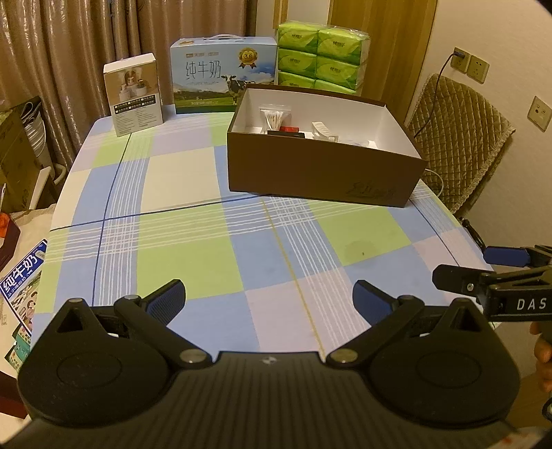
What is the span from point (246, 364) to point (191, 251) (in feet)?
1.073

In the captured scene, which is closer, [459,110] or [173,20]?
[459,110]

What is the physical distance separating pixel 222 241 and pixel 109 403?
0.347 m

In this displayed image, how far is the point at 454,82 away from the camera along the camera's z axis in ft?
2.213

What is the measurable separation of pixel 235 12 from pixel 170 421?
1.629 metres

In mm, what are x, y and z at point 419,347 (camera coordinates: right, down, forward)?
(42, 35, 57)

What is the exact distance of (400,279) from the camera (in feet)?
1.147

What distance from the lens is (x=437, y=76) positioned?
2.383 ft

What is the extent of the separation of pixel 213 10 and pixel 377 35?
37.82 inches

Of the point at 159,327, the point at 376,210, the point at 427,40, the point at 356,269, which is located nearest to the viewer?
the point at 159,327

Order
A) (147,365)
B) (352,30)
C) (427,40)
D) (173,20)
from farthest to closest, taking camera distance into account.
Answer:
1. (173,20)
2. (427,40)
3. (352,30)
4. (147,365)

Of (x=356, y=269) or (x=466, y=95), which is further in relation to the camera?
(x=466, y=95)

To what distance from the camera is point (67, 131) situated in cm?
118.2

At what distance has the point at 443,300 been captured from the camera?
1.057ft

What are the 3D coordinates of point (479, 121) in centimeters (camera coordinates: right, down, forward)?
(72.7, -34.1, 61.8)

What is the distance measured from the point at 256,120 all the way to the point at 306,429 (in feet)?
2.061

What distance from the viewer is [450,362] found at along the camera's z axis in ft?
0.156

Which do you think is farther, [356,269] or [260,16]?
[260,16]

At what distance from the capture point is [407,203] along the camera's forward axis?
469mm

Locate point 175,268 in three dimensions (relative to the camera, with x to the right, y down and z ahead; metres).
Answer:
(-0.132, 0.068, 0.343)

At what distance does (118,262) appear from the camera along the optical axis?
338mm

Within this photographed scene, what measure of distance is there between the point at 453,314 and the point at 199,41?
723 mm

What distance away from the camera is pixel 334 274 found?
35.5cm
